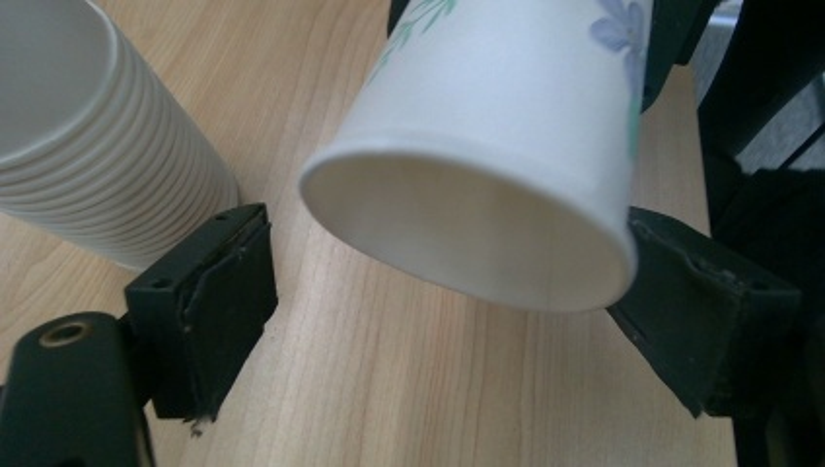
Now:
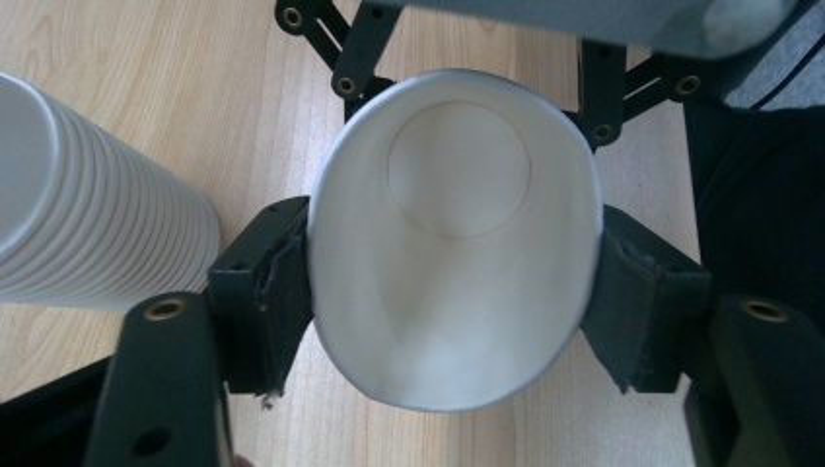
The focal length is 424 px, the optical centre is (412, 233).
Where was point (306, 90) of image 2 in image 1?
[341, 83]
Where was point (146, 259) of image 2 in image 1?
[168, 204]
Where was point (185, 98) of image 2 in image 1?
[223, 77]
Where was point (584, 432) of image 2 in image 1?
[593, 443]
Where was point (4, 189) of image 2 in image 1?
[60, 83]
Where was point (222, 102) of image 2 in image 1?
[258, 84]
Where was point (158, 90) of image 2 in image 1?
[198, 67]
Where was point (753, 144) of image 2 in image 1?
[759, 194]
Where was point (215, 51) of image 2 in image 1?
[258, 40]
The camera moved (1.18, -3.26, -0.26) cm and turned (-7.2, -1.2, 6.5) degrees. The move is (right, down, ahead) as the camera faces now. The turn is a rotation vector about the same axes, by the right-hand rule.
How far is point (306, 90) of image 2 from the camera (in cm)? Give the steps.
Match in image 1: (341, 83)
Lens distortion: small
Corrected for the turn = (341, 83) rotated by (7.2, 1.2, -6.5) degrees = (326, 30)
Disparity in y = 30 − 90 = -60 px
Pixels from centre = 30 − 233 = -203 px
Depth = (focal length × move down − pixels from centre × move ahead) / disparity = (424 × (-3.26) − (-203) × (-0.26)) / (-60) = (-1382.24 − 52.78) / (-60) = -1435.02 / (-60) = 23.9 cm
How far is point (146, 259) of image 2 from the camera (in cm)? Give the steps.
Match in image 1: (168, 204)
Lens distortion: small
Corrected for the turn = (168, 204) rotated by (7.2, 1.2, -6.5) degrees = (172, 178)
Disparity in y = 178 − 259 = -81 px
Pixels from centre = 178 − 233 = -55 px
Depth = (focal length × move down − pixels from centre × move ahead) / disparity = (424 × (-3.26) − (-55) × (-0.26)) / (-81) = (-1382.24 − 14.3) / (-81) = -1396.54 / (-81) = 17.2 cm
